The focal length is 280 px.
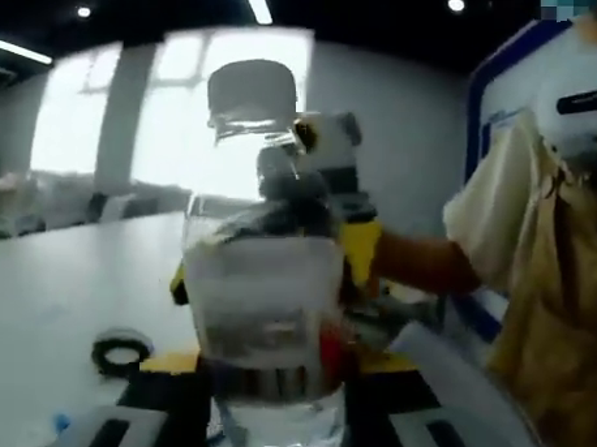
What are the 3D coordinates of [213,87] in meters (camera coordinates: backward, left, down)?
(-0.091, 0.031, -0.051)

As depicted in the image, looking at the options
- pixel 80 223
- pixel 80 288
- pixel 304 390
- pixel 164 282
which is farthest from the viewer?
pixel 80 223

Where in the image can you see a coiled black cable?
(121, 349)

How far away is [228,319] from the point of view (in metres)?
0.081

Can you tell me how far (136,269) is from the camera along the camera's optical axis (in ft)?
2.489

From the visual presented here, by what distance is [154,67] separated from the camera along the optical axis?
7.852ft

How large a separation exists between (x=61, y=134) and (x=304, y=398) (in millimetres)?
4242

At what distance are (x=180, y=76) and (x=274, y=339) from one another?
3.041 m

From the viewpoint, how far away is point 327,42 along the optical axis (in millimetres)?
2275

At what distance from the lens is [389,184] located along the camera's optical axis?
2.373 m

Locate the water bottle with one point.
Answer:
(265, 302)

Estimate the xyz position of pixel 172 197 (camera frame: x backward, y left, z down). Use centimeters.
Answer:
(-252.2, 123.0, -26.4)

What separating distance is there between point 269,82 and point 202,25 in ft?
10.543

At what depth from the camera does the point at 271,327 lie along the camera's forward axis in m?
0.080

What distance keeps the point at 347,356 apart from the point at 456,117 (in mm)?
2883

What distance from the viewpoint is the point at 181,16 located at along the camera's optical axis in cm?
226.9

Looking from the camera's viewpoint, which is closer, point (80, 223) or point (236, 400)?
point (236, 400)

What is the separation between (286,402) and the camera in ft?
0.268

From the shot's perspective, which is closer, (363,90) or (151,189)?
(363,90)
